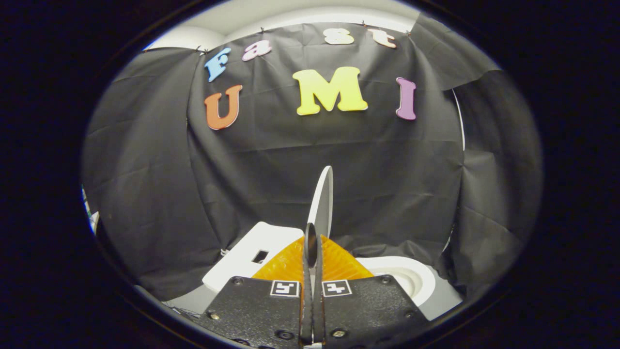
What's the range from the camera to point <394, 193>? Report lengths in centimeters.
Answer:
Close to 93.9 cm.
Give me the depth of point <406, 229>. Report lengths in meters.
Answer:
Its depth is about 0.961 m.
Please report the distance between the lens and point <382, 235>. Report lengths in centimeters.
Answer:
Depth: 103.7 cm.
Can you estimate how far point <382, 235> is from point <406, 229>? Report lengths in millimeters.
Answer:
Approximately 195 mm.
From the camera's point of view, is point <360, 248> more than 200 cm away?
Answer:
No
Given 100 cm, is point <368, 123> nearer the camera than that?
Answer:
Yes
